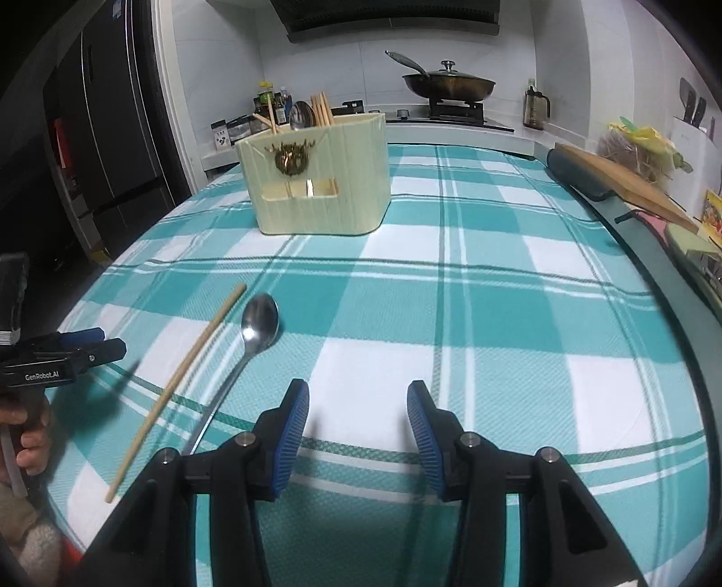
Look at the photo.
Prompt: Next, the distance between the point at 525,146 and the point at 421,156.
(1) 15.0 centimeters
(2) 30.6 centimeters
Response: (2) 30.6 centimeters

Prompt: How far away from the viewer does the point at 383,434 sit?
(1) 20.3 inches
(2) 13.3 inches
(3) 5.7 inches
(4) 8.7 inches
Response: (3) 5.7 inches

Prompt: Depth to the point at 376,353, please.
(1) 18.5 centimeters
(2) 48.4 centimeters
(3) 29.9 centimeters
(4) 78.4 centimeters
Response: (1) 18.5 centimeters

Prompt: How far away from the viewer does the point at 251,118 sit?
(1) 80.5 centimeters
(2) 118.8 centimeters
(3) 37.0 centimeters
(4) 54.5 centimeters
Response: (1) 80.5 centimeters

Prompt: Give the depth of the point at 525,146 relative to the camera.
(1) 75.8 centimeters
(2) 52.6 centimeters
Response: (2) 52.6 centimeters

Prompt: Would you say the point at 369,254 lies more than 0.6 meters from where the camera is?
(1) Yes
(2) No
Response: (2) No

